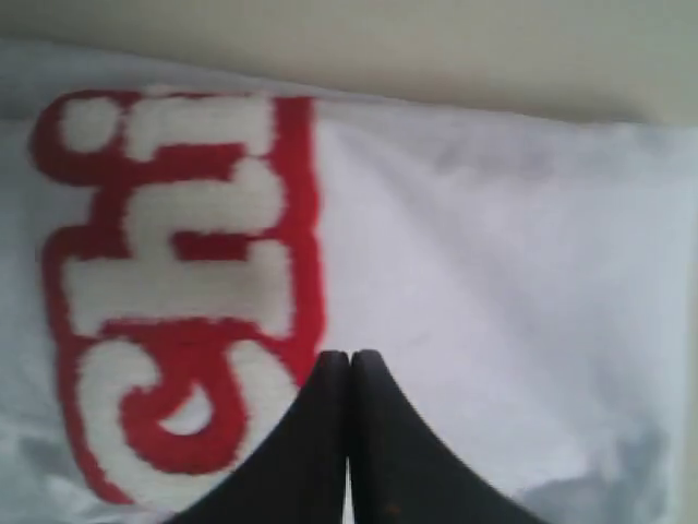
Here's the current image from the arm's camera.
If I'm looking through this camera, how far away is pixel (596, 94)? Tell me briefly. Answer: Looking through the camera, pixel (596, 94) is about 0.183 m away.
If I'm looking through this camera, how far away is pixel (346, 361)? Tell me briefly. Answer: Looking through the camera, pixel (346, 361) is about 0.109 m away.
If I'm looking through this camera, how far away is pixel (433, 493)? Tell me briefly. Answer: Looking through the camera, pixel (433, 493) is about 0.067 m away.
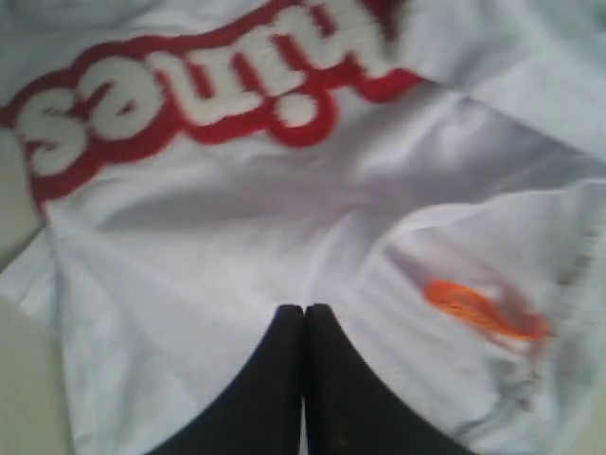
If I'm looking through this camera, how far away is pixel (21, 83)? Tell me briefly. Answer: Looking through the camera, pixel (21, 83) is about 0.250 m away.
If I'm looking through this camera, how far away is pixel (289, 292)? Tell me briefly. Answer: Looking through the camera, pixel (289, 292) is about 0.223 m away.
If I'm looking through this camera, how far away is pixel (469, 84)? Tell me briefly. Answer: Looking through the camera, pixel (469, 84) is about 0.210 m away.
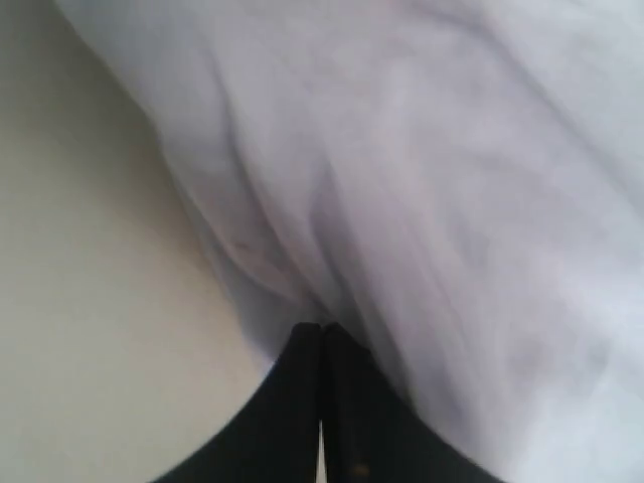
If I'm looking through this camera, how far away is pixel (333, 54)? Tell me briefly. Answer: Looking through the camera, pixel (333, 54) is about 0.115 m away.
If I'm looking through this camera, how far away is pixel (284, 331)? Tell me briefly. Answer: Looking through the camera, pixel (284, 331) is about 0.131 m away.
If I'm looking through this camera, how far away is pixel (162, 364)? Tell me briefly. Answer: Looking through the camera, pixel (162, 364) is about 0.150 m away.
